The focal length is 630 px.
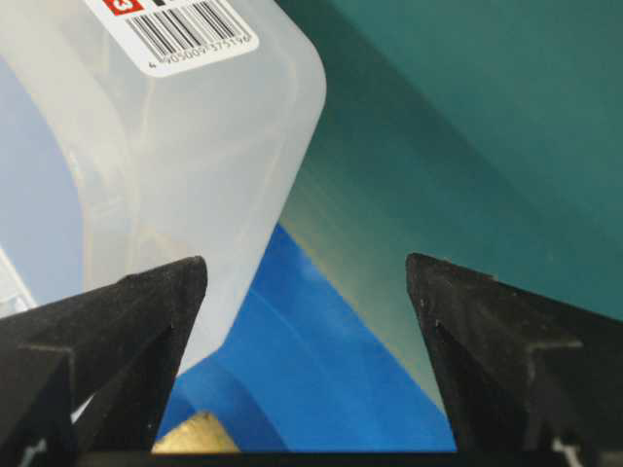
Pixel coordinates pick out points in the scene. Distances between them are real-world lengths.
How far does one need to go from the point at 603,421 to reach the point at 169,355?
8.8 centimetres

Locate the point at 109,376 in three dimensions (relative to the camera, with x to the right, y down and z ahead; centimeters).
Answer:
(-3.3, 2.2, 10.4)

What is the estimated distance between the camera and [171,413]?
12.78 inches

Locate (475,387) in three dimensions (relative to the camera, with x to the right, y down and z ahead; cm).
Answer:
(3.3, 2.8, 12.3)

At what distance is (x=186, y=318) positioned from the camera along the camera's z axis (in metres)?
0.147

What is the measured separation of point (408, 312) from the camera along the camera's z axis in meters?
0.314

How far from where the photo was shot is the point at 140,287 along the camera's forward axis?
12.1cm

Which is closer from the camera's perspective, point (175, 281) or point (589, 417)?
point (589, 417)

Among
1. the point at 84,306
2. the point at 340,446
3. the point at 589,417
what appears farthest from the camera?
the point at 340,446

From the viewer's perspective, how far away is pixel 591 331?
0.306ft

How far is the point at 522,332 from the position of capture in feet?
0.307

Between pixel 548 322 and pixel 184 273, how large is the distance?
3.10 inches

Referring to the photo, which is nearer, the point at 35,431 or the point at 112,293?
the point at 35,431

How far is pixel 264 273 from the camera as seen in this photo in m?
0.357

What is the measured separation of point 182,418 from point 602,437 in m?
0.274

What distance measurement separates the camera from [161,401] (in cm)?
13.0

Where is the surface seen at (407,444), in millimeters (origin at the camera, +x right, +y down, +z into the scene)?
(50, 102, 320)

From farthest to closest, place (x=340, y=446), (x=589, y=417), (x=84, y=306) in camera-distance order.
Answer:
(x=340, y=446) → (x=84, y=306) → (x=589, y=417)

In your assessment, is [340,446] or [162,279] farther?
[340,446]

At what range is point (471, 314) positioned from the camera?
0.109m

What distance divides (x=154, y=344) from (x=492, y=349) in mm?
68

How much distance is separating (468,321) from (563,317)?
0.053 ft

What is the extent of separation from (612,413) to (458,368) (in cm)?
5.0
